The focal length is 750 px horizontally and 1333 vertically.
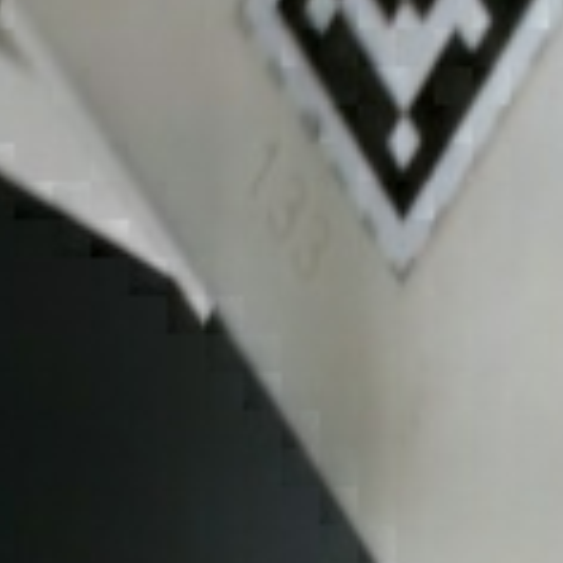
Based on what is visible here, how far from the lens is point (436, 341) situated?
0.395ft

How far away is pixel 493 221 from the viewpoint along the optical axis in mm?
117

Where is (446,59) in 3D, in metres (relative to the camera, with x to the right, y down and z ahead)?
(0.024, -0.018, 0.114)

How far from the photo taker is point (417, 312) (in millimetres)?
120

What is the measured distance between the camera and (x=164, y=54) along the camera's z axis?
11.4cm

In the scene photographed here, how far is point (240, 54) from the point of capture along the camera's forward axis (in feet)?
0.373

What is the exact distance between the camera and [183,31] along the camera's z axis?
0.371 ft

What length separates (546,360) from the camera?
4.71 inches

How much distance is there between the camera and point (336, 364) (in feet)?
0.399

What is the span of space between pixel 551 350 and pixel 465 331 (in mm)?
13

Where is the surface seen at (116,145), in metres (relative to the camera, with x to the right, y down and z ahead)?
(-0.026, -0.012, 0.116)

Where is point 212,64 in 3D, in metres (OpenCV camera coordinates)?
(-0.010, -0.018, 0.114)

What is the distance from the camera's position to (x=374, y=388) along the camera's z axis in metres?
0.122
